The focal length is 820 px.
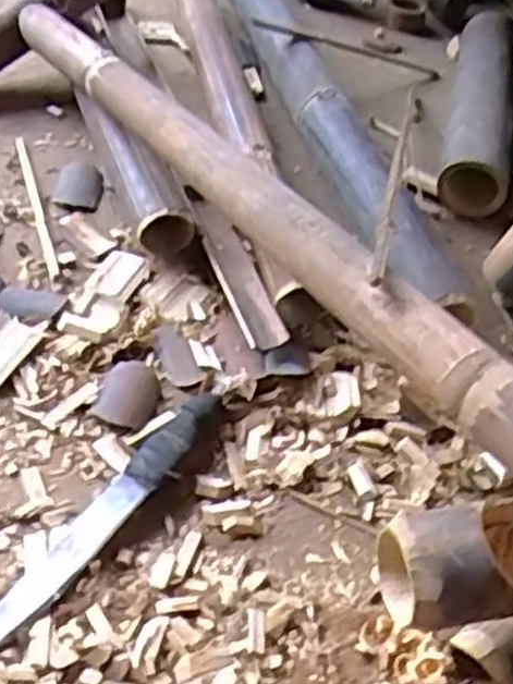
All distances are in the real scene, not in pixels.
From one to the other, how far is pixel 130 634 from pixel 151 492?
0.108m

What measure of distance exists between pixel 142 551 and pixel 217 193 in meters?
0.295

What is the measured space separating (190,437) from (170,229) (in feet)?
0.733

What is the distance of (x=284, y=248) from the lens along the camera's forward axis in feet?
2.060

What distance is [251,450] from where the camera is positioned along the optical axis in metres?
0.678

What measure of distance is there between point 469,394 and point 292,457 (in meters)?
0.201

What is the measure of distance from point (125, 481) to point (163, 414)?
0.076 meters

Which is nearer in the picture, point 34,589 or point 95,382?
point 34,589

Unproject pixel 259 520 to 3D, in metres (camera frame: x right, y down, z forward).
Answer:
(0.002, 0.137, 0.634)

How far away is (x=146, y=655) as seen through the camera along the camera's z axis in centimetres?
54.6

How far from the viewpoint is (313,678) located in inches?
21.78

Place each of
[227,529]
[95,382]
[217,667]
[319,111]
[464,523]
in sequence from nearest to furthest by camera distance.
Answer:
[464,523] → [217,667] → [227,529] → [95,382] → [319,111]

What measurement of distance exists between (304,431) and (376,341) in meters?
0.157

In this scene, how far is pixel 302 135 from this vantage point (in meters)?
0.911

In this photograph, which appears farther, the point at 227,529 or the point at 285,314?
the point at 285,314

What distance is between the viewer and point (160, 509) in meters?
0.626

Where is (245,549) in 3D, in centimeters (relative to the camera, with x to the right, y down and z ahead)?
(-0.8, 15.5, 61.7)

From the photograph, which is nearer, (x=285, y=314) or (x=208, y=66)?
(x=285, y=314)

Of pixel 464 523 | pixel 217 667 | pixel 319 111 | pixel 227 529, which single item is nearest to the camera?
pixel 464 523

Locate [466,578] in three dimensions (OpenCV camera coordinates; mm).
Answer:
(117, 132, 465)

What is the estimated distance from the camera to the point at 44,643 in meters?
0.545

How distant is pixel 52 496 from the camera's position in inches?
24.74

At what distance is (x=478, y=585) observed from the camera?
471mm
